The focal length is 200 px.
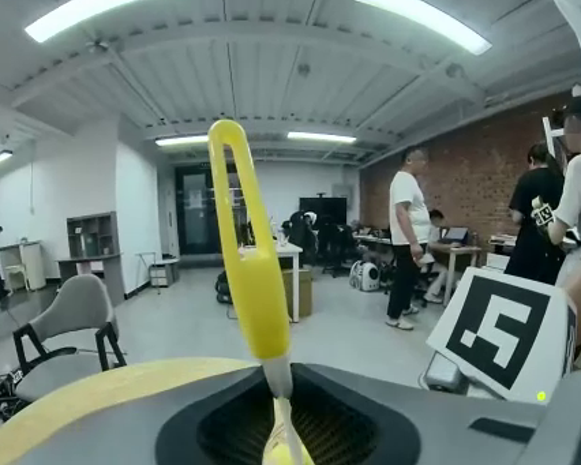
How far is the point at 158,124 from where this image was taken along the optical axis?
304.3cm

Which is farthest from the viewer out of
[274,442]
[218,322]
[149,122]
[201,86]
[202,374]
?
[149,122]

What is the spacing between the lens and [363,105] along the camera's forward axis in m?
3.069

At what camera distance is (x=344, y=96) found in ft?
9.289

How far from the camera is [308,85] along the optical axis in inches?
101.51

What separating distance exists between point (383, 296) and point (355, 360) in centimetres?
154.7

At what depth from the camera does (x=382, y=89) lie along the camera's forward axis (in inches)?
101.78

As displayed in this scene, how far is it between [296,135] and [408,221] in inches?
102.22

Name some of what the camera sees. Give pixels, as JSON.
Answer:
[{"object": "brush", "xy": [250, 262]}]

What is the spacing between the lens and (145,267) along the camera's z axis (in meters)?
3.056

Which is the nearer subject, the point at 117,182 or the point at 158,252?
the point at 117,182

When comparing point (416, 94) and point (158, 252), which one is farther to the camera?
point (158, 252)

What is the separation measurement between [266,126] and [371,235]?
2.859 m

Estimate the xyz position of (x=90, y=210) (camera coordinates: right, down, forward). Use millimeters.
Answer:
(-2820, -428, 2218)

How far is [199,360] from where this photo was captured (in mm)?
324

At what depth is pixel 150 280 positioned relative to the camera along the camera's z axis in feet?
10.160

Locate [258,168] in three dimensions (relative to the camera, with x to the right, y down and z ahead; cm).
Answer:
(-72.1, -149.1, 469.8)

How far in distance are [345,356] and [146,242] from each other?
364.4 centimetres
